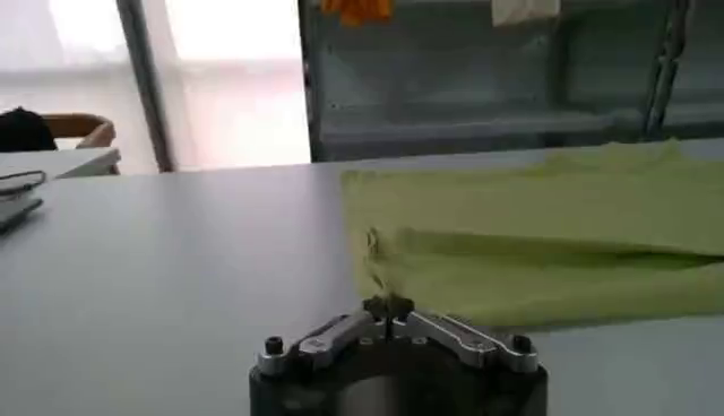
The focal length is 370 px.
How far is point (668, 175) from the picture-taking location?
1.463 ft

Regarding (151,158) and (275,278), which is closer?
(275,278)

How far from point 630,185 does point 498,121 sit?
75.5 centimetres

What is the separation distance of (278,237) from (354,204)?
9.8 cm

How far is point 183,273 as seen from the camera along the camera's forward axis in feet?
0.937

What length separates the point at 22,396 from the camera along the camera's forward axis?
0.606 feet

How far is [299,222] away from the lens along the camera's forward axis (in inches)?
14.31

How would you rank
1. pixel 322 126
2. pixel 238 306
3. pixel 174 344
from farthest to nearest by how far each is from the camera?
pixel 322 126 > pixel 238 306 > pixel 174 344

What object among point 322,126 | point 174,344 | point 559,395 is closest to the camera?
point 559,395

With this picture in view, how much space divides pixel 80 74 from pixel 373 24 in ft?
4.013

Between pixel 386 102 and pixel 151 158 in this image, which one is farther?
pixel 151 158

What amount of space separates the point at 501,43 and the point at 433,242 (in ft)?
4.352

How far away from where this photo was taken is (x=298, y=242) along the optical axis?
326mm

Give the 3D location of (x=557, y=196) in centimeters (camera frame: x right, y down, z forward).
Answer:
(20.9, -1.8, 40.1)

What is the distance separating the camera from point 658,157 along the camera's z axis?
507 millimetres

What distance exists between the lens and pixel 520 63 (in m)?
1.407

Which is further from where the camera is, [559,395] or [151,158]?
[151,158]

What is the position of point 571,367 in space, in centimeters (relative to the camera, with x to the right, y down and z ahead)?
(10.6, 7.9, 18.7)

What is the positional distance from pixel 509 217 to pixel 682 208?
0.560 feet

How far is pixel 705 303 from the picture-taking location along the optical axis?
22.7 centimetres

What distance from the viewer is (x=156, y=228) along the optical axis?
1.184 ft

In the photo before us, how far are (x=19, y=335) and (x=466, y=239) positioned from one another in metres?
0.310

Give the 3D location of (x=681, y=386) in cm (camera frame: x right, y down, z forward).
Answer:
(15.0, 8.2, 17.5)
